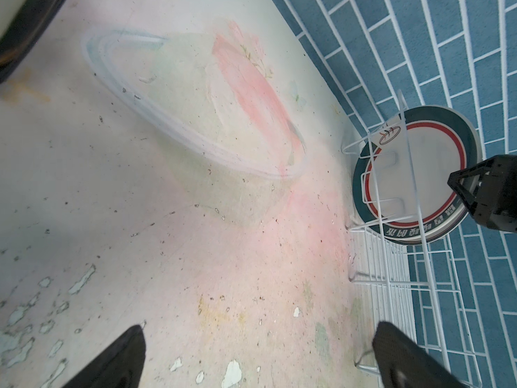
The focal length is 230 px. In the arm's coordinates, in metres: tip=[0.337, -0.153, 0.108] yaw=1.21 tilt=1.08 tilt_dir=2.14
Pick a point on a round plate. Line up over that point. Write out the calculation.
Round plate: at (446, 149)
Where the gripper would land: (151, 307)
Offset right in the picture ≈ 0.306 m
Offset up in the picture ≈ 0.172 m
Picture right, in the arm's axes = (cos(yaw), sin(yaw)) = (cos(1.21), sin(1.21)) = (0.353, 0.936)
Picture up, in the arm's axes = (-sin(yaw), cos(yaw)) = (-0.936, 0.353)
Move = offset right × picture right + offset up × picture up = 0.306 × (0.353, 0.936) + 0.172 × (-0.936, 0.353) = (-0.053, 0.347) m
Target = tip + move = (0.337, -0.153) + (-0.053, 0.347) = (0.284, 0.194) m
Length of the move = √((-0.053)² + 0.347²) = 0.351 m
Already lined up (within 0.02 m)? 0.351 ≥ 0.02, so no
